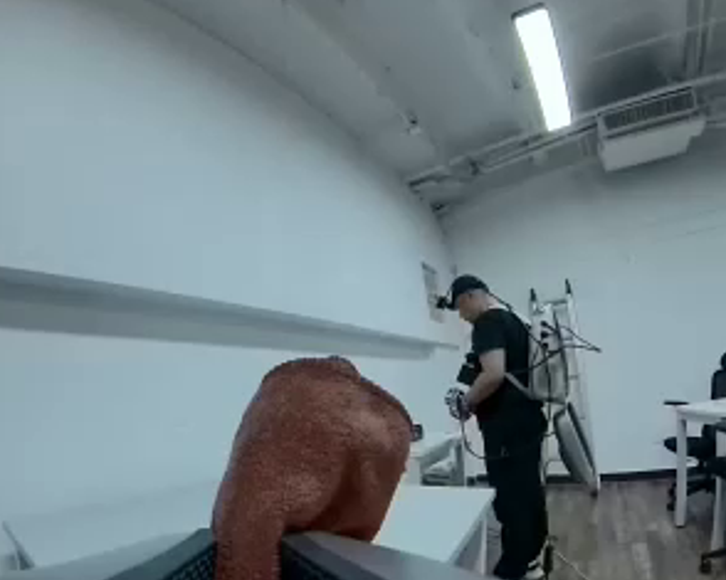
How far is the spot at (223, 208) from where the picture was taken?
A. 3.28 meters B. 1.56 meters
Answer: B
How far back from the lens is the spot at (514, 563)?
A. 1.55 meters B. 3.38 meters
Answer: A
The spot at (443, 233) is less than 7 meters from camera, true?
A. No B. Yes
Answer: B
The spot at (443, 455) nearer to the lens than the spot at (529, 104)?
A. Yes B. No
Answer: A
